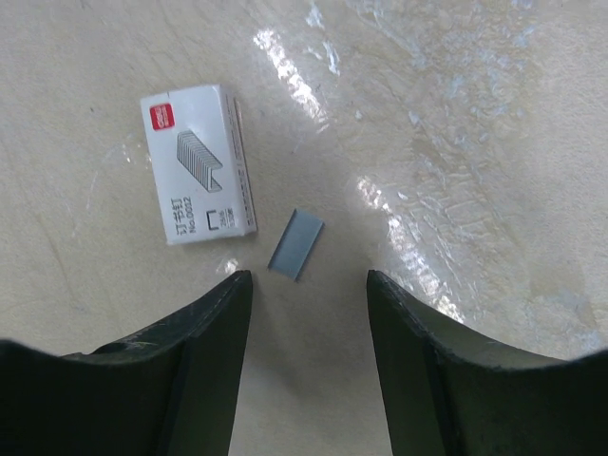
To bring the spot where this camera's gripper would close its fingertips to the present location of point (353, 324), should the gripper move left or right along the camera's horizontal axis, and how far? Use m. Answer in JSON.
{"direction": "right", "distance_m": 0.019}

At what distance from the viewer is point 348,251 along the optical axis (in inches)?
5.94

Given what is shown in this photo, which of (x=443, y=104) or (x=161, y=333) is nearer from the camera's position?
(x=161, y=333)

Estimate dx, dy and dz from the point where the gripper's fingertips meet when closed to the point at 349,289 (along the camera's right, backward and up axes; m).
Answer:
(0.017, -0.003, -0.005)

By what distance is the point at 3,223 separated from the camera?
6.03 inches

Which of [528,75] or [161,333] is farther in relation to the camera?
[528,75]

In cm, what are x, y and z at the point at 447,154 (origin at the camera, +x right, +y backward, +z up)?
(5.3, -14.5, 3.1)

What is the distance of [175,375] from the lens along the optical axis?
0.068 meters

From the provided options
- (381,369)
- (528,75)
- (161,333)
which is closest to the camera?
(161,333)

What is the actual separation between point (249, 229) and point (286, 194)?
0.071ft

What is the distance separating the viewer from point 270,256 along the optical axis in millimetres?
152

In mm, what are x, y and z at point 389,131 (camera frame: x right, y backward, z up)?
(30, -145, 40)

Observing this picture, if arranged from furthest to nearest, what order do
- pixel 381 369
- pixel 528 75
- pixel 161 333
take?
pixel 528 75, pixel 381 369, pixel 161 333

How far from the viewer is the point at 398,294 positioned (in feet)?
0.373

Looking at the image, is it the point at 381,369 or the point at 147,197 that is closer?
the point at 381,369

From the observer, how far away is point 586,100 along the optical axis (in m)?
0.142

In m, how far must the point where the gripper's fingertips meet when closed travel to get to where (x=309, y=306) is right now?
0.013

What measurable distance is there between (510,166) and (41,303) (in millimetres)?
201

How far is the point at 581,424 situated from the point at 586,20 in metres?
0.161

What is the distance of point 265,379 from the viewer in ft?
0.520

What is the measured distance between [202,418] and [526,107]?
0.152m

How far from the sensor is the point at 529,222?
5.81 inches

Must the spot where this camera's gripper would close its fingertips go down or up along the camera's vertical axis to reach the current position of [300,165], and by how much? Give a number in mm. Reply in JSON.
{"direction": "up", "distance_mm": 45}

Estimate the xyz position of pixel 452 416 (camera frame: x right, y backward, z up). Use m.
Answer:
(0.024, -0.062, -0.031)

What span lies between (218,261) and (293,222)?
3.4 centimetres

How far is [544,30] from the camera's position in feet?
0.456

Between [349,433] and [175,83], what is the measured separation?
0.530 ft
